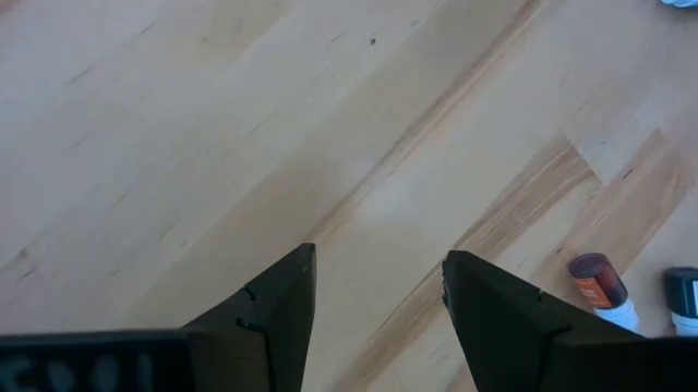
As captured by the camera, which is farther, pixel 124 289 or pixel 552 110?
pixel 552 110

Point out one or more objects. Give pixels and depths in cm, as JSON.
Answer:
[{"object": "red-capped bottle", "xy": [599, 285], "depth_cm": 17.4}]

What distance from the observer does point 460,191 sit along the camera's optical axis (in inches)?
6.84

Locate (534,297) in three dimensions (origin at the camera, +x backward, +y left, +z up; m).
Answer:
(-0.073, -0.038, -0.020)

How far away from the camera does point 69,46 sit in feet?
0.454

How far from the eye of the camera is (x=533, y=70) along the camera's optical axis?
0.588ft

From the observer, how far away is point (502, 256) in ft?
0.590

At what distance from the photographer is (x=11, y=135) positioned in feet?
0.447

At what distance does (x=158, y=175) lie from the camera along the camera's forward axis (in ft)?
0.482

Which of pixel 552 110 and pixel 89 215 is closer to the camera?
pixel 89 215

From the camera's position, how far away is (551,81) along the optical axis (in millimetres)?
181

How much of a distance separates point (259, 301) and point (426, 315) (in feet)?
0.407

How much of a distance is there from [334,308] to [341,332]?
0.012 m

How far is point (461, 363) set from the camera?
0.583 ft

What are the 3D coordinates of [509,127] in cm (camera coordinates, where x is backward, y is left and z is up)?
(-17.8, -8.0, 3.6)

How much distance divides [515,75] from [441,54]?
4.1 centimetres

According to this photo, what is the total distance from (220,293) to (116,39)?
11.3cm
